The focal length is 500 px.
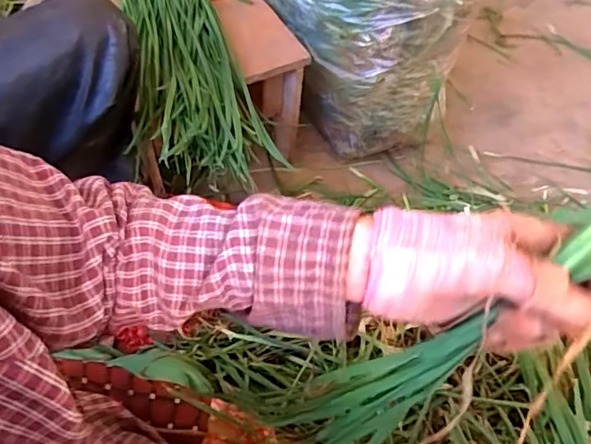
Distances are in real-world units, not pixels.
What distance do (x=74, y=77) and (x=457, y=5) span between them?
60.4 centimetres

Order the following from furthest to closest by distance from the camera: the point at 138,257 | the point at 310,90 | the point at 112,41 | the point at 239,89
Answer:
the point at 310,90
the point at 239,89
the point at 112,41
the point at 138,257

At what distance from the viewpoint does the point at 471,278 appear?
10.69 inches

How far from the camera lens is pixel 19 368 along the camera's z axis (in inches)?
9.21

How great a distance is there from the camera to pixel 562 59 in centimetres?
132.3

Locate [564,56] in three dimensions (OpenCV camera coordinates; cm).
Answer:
(69.3, -42.9, 133.3)

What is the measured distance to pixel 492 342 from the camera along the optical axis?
11.38 inches

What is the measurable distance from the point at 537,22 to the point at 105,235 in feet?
4.837

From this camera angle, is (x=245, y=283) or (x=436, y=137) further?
(x=436, y=137)

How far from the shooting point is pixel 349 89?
0.909 m

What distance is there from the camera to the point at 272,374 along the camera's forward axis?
2.242 feet

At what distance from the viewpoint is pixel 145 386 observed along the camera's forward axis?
0.522 m

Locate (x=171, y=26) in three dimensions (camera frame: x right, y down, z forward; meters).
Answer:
(-0.201, -0.313, 0.790)

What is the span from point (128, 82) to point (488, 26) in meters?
1.114

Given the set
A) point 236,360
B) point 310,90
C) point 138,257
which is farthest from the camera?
point 310,90

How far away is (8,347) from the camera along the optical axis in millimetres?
227

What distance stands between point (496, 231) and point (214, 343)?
536mm

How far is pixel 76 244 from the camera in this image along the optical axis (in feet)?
1.047

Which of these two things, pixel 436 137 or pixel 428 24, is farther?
pixel 436 137

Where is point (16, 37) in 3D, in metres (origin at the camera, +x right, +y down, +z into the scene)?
(-0.314, -0.206, 0.545)

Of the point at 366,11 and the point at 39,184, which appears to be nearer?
the point at 39,184

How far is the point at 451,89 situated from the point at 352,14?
467 mm

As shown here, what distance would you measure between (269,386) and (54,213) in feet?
1.471
